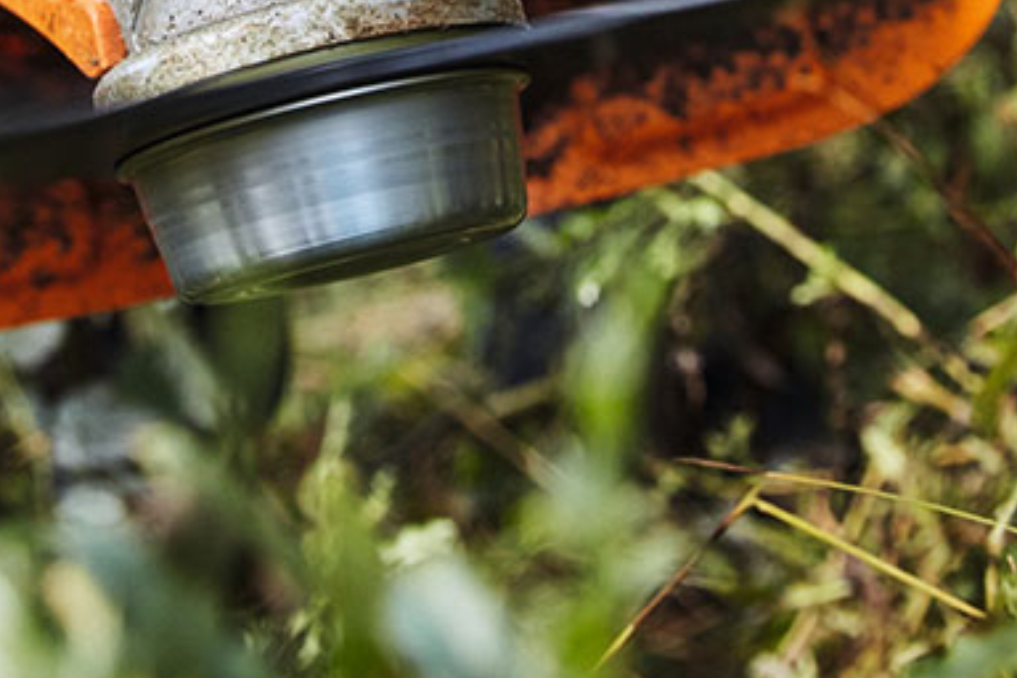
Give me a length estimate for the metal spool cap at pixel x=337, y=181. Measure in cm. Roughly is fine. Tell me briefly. The longest visible dimension of the metal spool cap at pixel x=337, y=181 is 9cm.
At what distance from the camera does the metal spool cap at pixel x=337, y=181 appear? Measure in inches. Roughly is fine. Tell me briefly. Looking through the camera, the metal spool cap at pixel x=337, y=181 is about 25in away.
